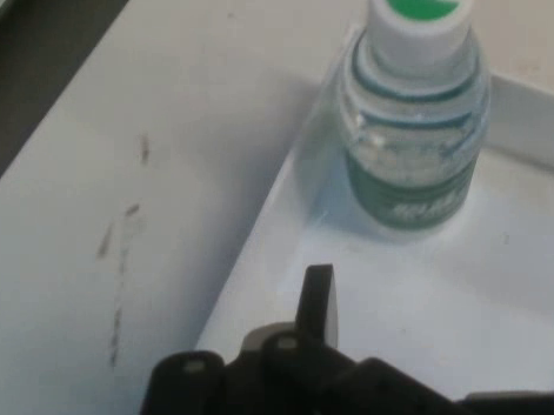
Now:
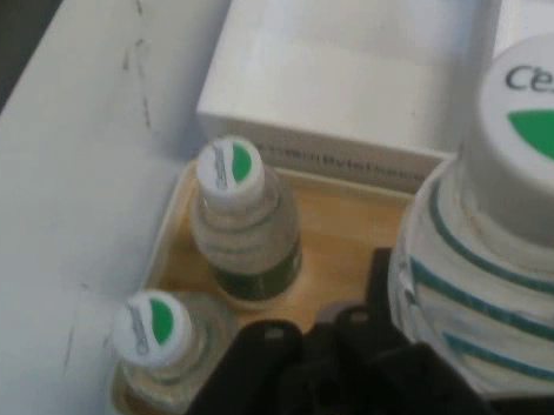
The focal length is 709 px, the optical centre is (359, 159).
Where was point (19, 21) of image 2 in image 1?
[49, 76]
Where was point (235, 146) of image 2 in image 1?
out of view
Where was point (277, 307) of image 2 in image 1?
out of view
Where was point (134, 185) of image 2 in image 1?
out of view
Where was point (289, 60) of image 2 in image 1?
[350, 280]
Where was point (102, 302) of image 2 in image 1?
out of view
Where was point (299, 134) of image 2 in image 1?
out of view
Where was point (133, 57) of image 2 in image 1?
[119, 235]
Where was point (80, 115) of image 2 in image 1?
[21, 325]
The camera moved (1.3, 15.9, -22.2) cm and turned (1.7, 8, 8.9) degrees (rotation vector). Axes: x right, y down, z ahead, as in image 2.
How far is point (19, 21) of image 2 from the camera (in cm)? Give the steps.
In image 1: (49, 76)
Lens distortion: small
Without the rotation = (49, 76) rotated by (-1.7, -8, -8.9) degrees = (-85, 152)
Shift in y = 152 - 21 = 131 px
Pixels from centre = 152 - 159 = -7 px
Depth = (focal length · move down - pixels from centre · move ahead) / shift = (709 · 15.9 - (-7) · (-22.2)) / 131 = (11273.1 - 155.4) / 131 = 11117.7 / 131 = 84.9 cm
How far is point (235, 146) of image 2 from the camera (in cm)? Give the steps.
In image 1: out of view, so can't triangulate
Depth by eye ≈ 34.7 cm
